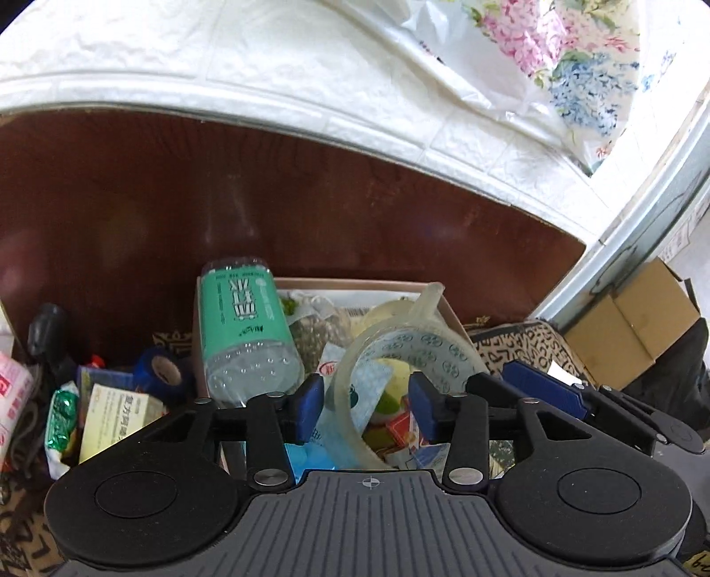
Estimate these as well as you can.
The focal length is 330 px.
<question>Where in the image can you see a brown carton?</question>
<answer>[635, 329]</answer>
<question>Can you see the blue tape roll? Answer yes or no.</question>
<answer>yes</answer>
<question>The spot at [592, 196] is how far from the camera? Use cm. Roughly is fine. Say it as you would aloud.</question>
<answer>fifty-one centimetres</answer>
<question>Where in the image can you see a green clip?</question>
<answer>not in the image</answer>
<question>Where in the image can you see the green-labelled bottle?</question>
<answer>[244, 320]</answer>
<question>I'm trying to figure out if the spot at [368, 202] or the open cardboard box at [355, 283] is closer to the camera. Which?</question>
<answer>the spot at [368, 202]</answer>
